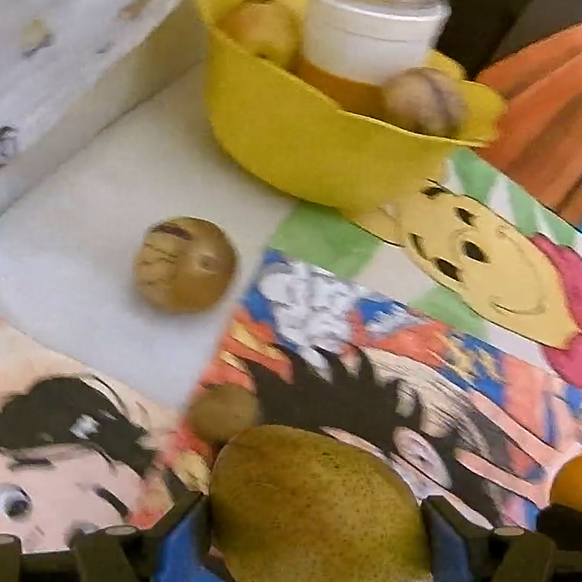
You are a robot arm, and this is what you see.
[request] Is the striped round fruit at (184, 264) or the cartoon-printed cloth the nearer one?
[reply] striped round fruit
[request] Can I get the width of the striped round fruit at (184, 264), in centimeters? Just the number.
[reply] 4.9
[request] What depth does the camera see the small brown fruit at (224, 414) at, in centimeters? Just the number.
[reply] 22.7
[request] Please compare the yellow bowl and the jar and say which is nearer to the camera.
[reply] jar
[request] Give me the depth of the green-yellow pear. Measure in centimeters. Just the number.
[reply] 12.4
